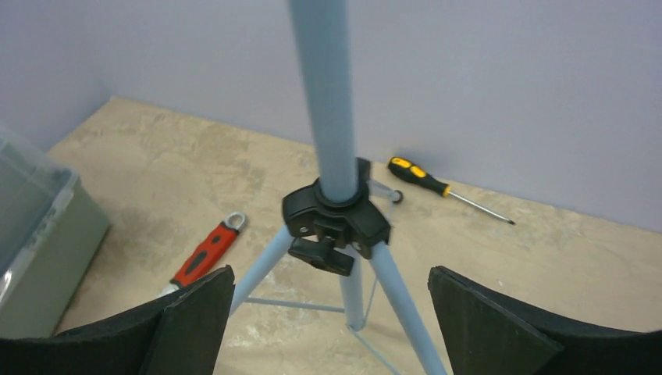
please estimate depth for point x=238, y=142
(in mm) Number only.
=> 617
What's the distance from my viewpoint to point x=226, y=258? (in mm) Number only.
=> 474
Please give distance of point x=267, y=184 from point x=238, y=142. (in mm) Number only.
=> 123
If I'm looking through this camera, how far away is point x=203, y=168? (in mm) Number only.
=> 585
Which of point x=35, y=230 or point x=267, y=184 is the shorter distance from the camera?
=> point x=35, y=230
